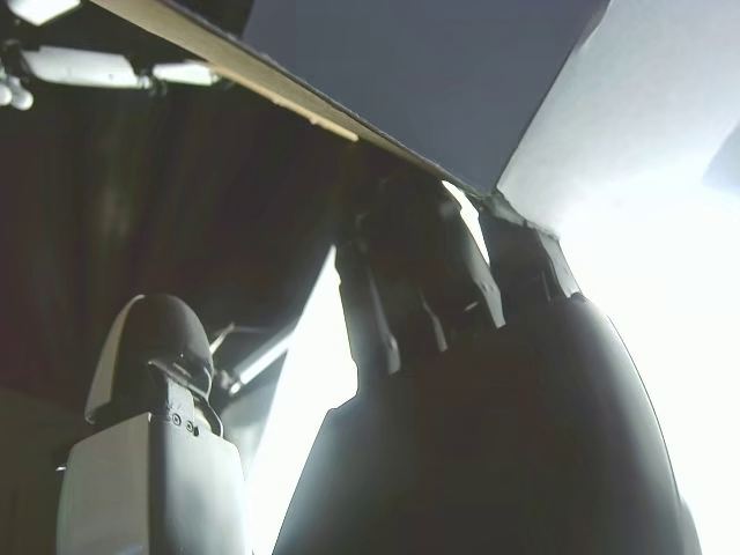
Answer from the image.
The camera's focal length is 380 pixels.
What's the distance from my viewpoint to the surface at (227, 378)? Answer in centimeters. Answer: 48.9 cm
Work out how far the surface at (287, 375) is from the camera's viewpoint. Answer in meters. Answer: 0.571 m
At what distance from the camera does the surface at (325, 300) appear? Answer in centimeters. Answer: 56.1 cm
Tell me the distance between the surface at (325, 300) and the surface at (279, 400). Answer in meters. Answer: 0.168 m
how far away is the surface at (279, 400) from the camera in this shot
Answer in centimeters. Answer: 57.3 cm
